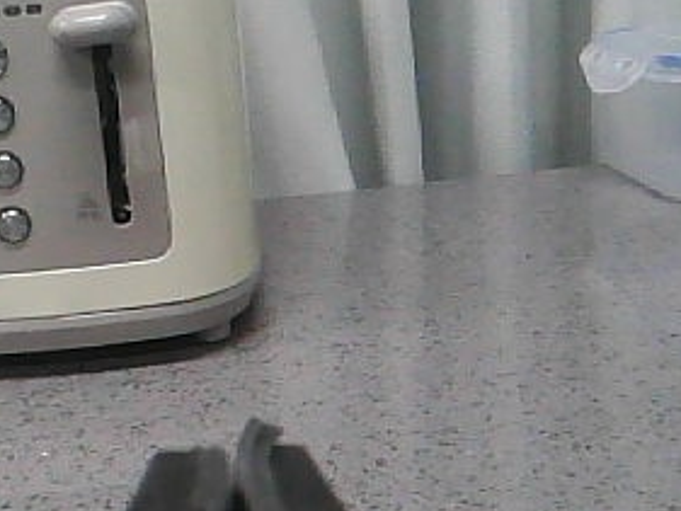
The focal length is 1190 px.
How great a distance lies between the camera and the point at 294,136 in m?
0.696

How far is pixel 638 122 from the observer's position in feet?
2.110

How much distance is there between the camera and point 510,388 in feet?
1.376

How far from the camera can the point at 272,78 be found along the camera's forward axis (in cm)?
68.4

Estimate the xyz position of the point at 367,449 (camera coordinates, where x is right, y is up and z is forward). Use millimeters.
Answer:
(8, -61, 379)

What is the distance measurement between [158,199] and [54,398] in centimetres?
8.3

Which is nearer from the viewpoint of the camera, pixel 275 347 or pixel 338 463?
pixel 338 463

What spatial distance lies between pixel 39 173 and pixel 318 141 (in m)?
0.295

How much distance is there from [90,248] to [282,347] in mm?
86

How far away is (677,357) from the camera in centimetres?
43.6

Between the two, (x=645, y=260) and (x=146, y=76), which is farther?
(x=645, y=260)

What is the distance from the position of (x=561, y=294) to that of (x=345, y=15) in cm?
25.8

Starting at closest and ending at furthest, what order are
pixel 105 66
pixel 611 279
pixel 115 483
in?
pixel 115 483
pixel 105 66
pixel 611 279

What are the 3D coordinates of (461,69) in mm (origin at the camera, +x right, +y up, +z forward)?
(72, 112, 726)

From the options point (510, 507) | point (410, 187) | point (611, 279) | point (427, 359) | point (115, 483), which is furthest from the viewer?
point (410, 187)

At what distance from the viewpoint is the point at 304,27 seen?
680 millimetres

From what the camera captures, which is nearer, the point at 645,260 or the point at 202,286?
the point at 202,286

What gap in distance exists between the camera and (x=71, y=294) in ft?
1.432

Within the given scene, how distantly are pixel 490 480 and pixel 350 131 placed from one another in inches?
15.16

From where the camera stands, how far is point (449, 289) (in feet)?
1.721

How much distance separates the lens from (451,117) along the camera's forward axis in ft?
2.412

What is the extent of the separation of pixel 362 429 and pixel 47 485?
0.103 meters

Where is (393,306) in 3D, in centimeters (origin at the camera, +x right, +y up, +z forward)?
(2.2, -2.1, 50.5)
